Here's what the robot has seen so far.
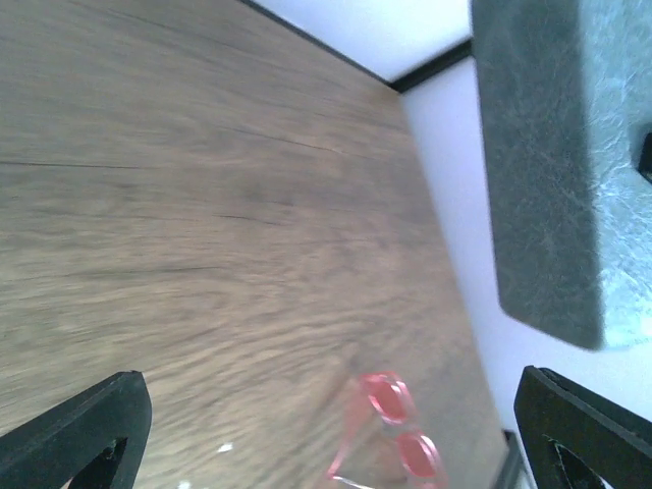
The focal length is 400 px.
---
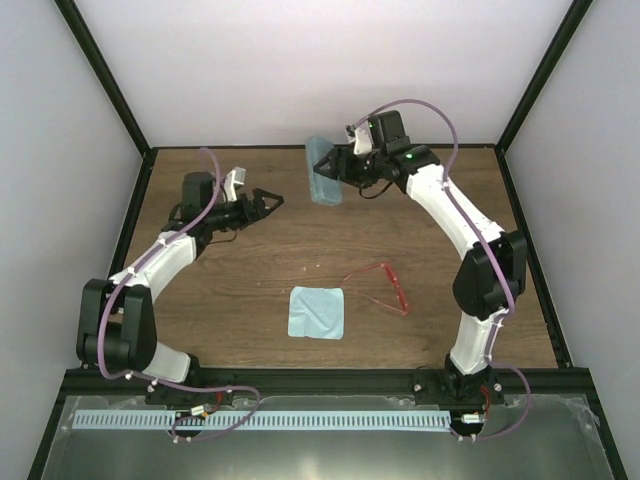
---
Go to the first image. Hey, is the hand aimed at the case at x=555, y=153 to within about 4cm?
No
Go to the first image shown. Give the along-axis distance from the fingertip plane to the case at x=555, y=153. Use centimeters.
7.2cm
